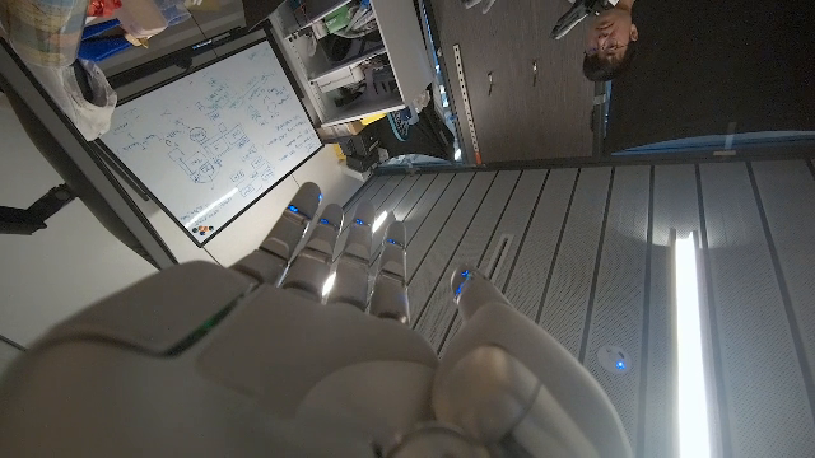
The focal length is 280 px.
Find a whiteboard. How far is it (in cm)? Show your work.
Pixel: (209, 134)
Opposite edges: (144, 190), (285, 74)
Apparent size = sqrt((285 - 144)^2 + (190 - 74)^2) = 183 px
True size: about 111.2 cm
Depth = focal length * true size / apparent size = 280 * 111.2 / 183 = 170.1 cm
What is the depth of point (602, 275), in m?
1.453
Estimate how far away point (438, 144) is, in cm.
237.1
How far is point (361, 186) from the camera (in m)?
3.004
